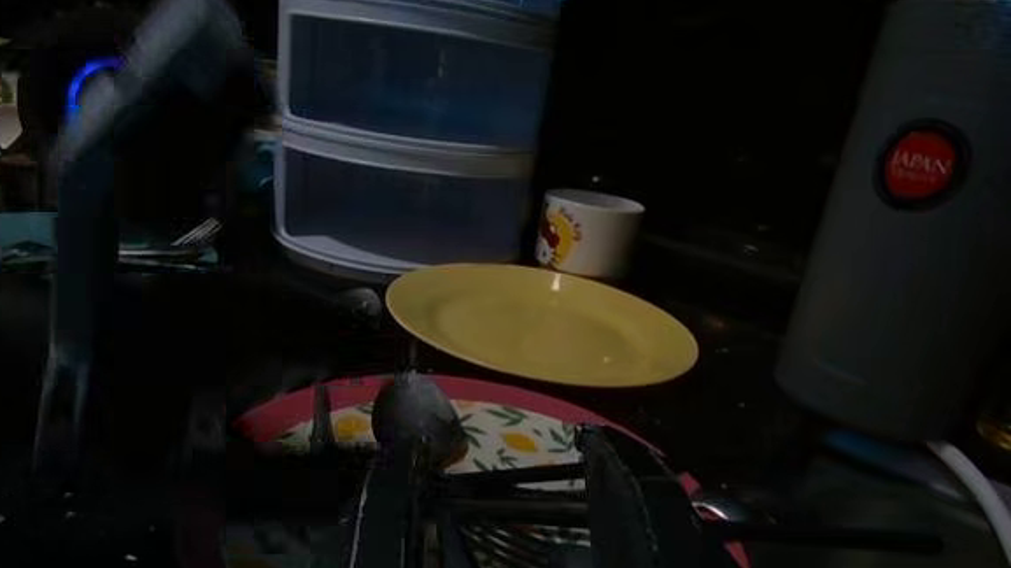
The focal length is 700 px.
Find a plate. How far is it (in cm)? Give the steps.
Position in the image: (517, 321)
Opposite edges: (387, 296), (697, 354)
Span in pixels = √((697 − 387)² + (354 − 296)²) = 315 px
True span ≈ 20.5 cm
Distance from the camera = focal length × true span ÷ span in pixels = 700 × 20.5 ÷ 315 = 45.6 cm
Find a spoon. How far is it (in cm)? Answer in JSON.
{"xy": [412, 411], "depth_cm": 31.8}
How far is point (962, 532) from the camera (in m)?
0.355
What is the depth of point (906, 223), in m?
0.370
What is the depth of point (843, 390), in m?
0.406
